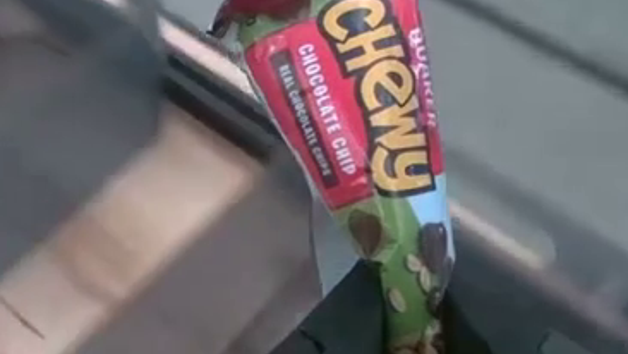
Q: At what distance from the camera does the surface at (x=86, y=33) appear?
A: 314 millimetres.
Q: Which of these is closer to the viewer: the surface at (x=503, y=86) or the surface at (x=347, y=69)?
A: The surface at (x=347, y=69).
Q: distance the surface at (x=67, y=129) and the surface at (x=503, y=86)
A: 1433 millimetres.
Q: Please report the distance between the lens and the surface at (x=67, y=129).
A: 286 millimetres.
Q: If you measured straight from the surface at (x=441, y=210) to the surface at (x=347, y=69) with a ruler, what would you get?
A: 27 millimetres.
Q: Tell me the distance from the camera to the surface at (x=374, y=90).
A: 89 millimetres.
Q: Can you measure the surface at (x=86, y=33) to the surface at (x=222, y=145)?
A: 100 millimetres.
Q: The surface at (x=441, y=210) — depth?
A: 89 millimetres.
